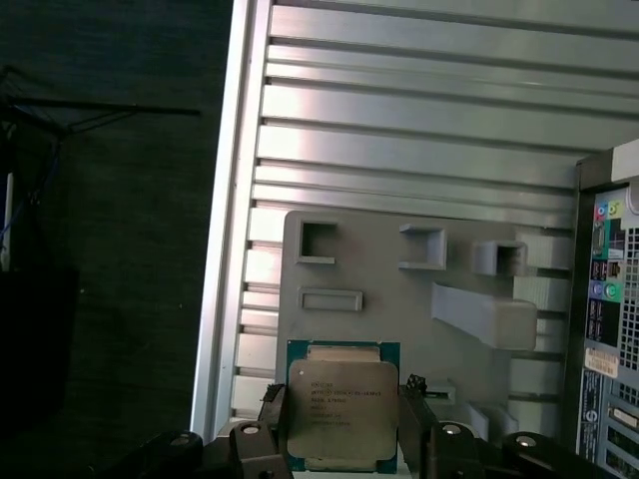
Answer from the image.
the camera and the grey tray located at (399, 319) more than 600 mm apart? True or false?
False
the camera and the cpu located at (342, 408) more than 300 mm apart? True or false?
False
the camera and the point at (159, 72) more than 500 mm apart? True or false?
True
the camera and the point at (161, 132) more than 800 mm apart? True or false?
True
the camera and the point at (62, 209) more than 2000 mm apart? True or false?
False
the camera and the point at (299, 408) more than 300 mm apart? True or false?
False
